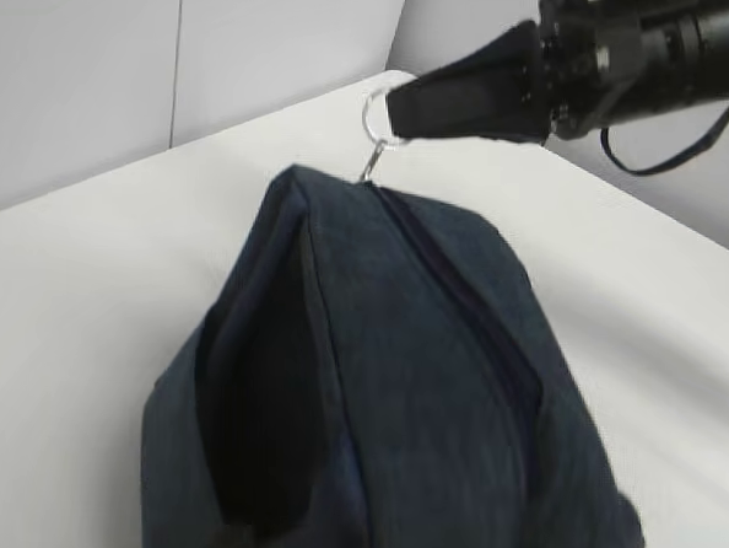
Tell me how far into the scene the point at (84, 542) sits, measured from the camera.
roughly 31.4 centimeters
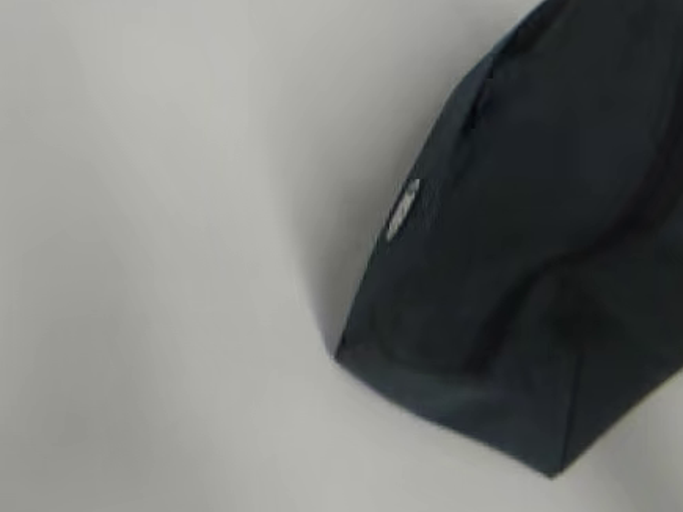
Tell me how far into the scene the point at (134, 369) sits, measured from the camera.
roughly 40.1 centimeters
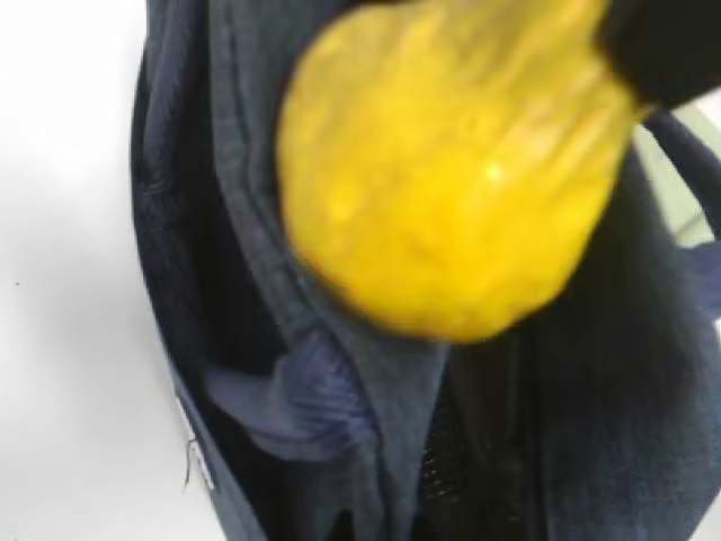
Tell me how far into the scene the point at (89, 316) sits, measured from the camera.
roughly 28.9 centimeters
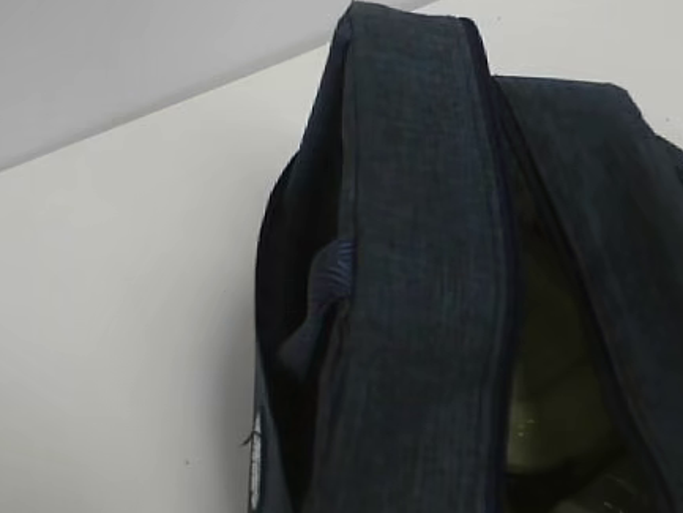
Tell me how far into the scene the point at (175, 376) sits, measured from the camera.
roughly 39.2 centimeters
